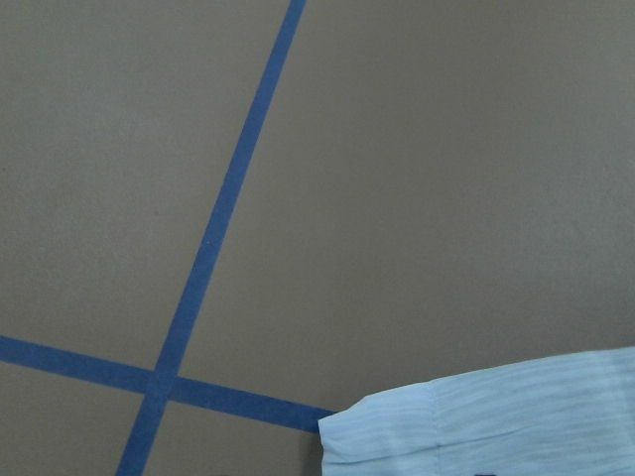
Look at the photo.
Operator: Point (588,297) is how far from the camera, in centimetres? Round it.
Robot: around 22 cm
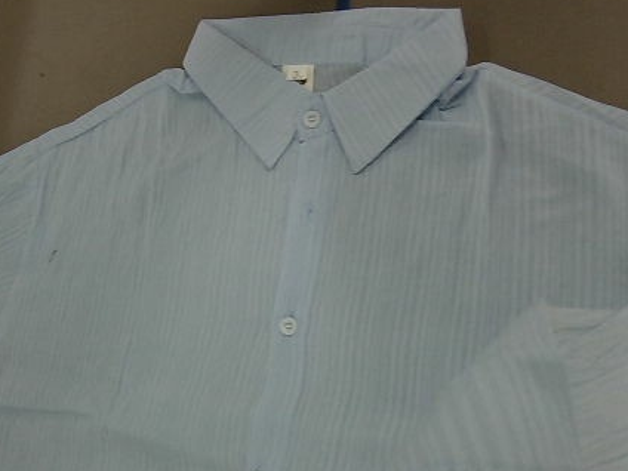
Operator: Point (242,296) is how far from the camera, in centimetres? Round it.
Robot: around 49 cm
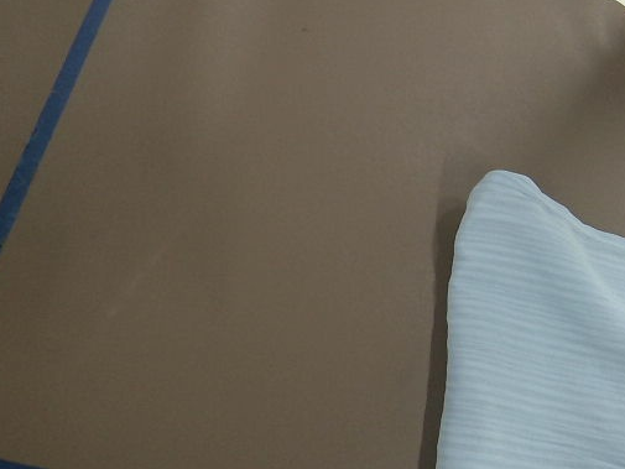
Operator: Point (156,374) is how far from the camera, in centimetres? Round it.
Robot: around 28 cm
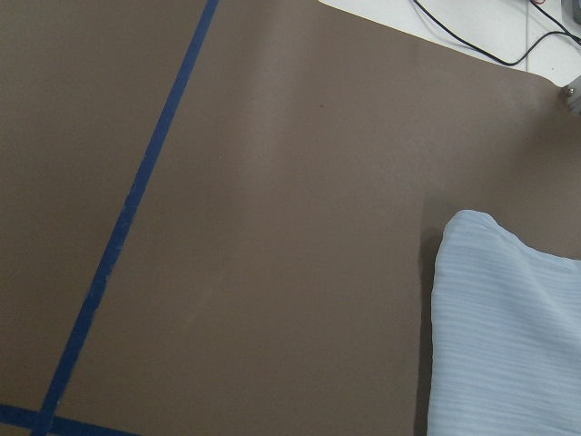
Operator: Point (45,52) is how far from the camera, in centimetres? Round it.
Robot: around 33 cm
